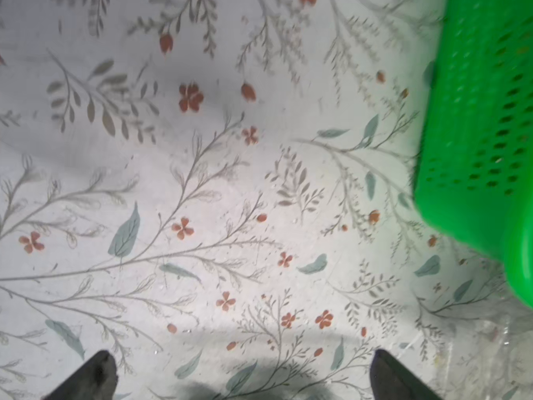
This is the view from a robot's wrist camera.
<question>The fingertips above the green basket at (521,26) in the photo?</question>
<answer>No.</answer>
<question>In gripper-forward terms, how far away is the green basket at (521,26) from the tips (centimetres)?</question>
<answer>The forward distance from the fingertips along the gripper's pointing direction to the green basket at (521,26) is 12.6 centimetres.</answer>
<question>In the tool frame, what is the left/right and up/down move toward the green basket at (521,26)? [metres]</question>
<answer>In the gripper frame, pointing the fingers straight at the green basket at (521,26) calls for a shift of 0.169 metres right and 0.111 metres up.</answer>
